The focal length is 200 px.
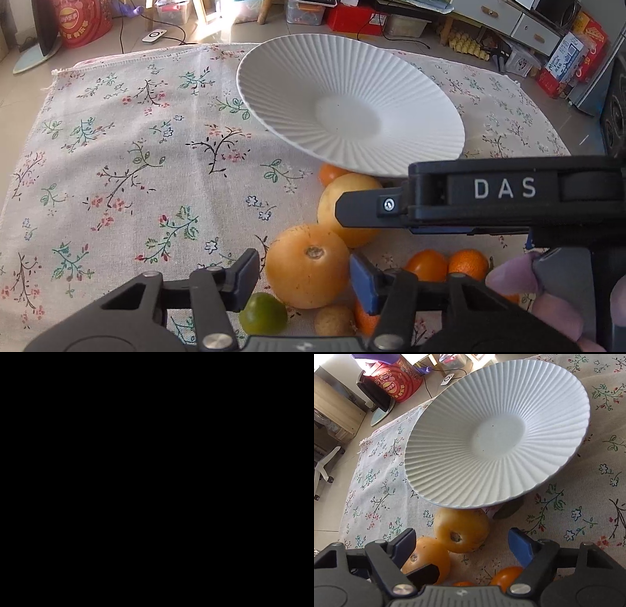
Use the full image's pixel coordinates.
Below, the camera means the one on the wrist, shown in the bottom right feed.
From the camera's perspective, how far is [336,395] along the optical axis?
4.479 feet

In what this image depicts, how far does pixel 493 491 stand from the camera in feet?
0.519

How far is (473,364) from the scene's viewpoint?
99.6 cm

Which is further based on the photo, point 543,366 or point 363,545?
point 363,545

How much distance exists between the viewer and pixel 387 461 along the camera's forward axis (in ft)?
1.102

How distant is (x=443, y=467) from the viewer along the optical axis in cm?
21.5

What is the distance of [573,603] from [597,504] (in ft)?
0.400

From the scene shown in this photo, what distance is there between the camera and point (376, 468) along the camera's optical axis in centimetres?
34.6

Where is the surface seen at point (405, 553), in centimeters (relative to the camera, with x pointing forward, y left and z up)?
(10.8, 3.8, -4.4)

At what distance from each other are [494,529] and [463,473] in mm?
65

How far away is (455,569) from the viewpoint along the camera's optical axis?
0.607 feet

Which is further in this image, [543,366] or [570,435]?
[543,366]

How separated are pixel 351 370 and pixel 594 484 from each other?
5.771 feet

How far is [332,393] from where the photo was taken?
52.24 inches

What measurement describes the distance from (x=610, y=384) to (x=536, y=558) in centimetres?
22.7

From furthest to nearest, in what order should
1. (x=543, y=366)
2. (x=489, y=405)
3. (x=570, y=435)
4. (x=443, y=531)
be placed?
1. (x=489, y=405)
2. (x=543, y=366)
3. (x=443, y=531)
4. (x=570, y=435)

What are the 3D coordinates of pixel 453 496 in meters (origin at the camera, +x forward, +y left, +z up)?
(0.172, 0.015, -0.014)
